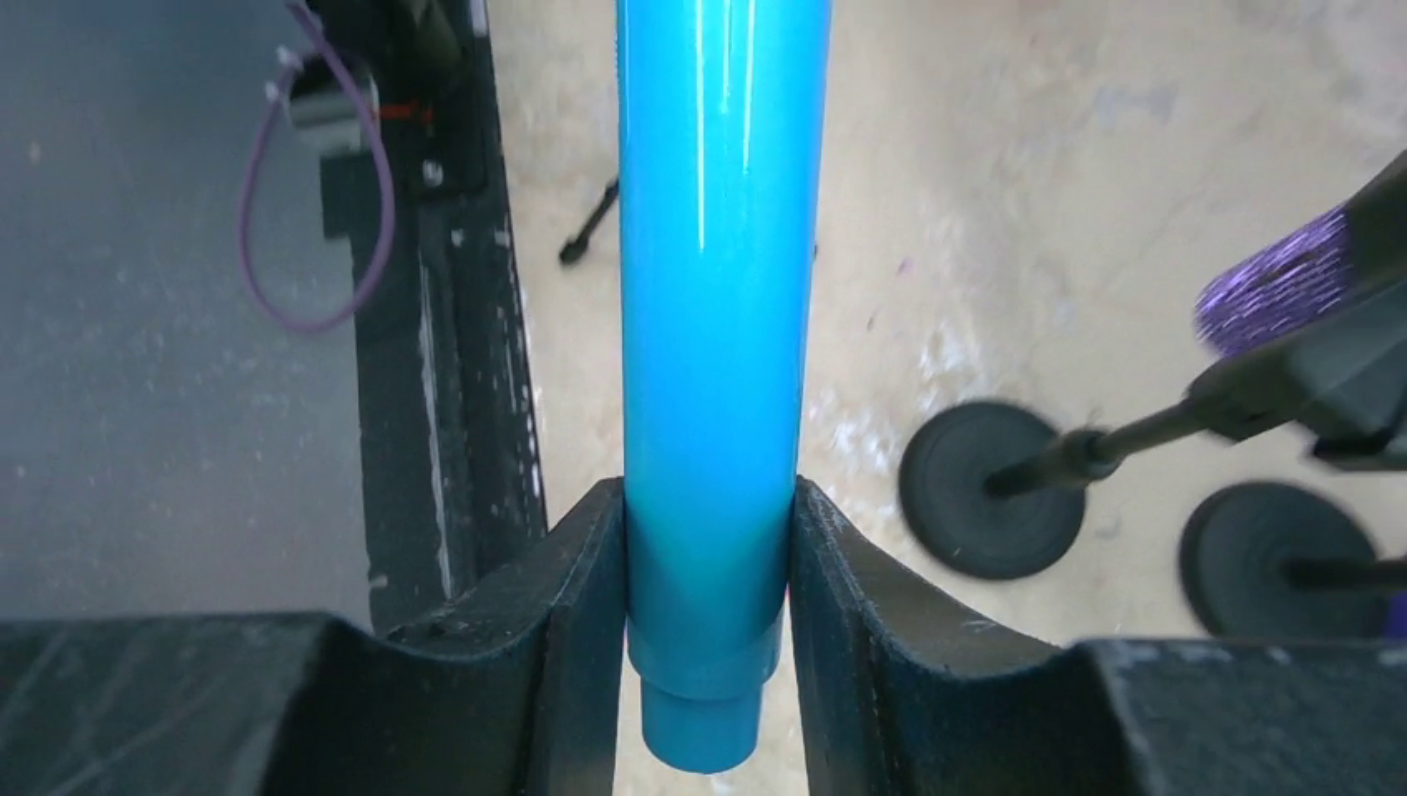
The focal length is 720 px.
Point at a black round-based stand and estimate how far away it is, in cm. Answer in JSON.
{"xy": [999, 538], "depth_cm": 41.8}
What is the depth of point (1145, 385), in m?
0.449
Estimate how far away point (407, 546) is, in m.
0.443
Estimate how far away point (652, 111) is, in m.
0.102
